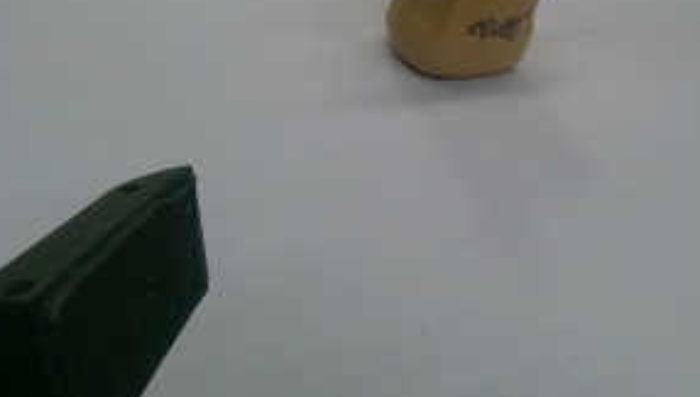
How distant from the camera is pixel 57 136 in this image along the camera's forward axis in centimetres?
22.5

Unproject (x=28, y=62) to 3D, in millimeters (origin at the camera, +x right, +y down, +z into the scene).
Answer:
(-148, -63, 262)

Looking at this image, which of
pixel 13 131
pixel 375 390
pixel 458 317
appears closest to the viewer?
pixel 375 390

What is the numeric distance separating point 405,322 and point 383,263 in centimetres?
2.5

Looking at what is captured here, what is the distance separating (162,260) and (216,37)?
0.788ft

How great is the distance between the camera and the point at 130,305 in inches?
2.96

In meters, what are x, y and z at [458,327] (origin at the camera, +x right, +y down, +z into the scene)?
(0.036, 0.042, 0.172)

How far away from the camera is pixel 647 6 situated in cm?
42.5

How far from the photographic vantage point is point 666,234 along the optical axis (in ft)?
0.70

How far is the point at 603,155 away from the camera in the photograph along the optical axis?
0.830ft

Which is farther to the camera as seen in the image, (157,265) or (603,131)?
(603,131)

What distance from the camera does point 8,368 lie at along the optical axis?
0.205 ft

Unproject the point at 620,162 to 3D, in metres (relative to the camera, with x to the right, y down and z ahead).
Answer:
(0.134, -0.017, 0.250)

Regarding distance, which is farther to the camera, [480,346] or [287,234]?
[287,234]

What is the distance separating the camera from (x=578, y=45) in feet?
1.14

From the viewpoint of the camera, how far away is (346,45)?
1.011 feet

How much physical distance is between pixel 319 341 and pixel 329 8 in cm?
24.4

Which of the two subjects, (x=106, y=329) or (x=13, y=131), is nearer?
(x=106, y=329)

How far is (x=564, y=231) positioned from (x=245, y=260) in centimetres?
12.5

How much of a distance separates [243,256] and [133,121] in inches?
3.59

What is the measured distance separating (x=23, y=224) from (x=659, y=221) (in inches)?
9.68

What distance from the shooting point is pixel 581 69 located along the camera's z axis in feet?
1.05

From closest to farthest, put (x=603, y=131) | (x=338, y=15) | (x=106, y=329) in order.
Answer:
(x=106, y=329)
(x=603, y=131)
(x=338, y=15)
